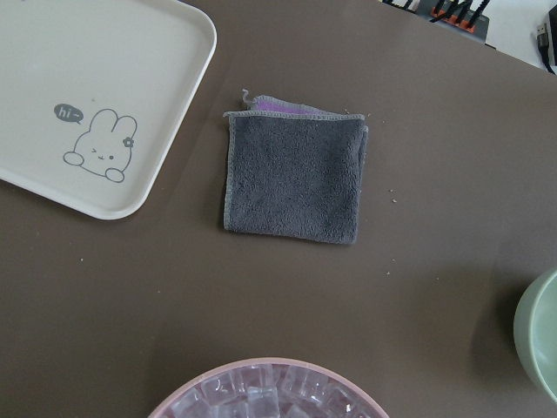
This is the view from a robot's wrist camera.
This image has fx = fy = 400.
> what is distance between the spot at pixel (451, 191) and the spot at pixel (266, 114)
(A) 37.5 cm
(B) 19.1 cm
B
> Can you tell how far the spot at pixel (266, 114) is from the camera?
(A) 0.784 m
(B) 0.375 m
B
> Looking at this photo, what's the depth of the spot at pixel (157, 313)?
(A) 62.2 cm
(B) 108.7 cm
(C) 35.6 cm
C
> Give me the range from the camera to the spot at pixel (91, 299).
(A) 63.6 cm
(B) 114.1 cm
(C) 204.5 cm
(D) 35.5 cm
D
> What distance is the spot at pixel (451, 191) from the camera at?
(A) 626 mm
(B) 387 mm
B
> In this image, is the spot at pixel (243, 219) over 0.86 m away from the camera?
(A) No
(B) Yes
A
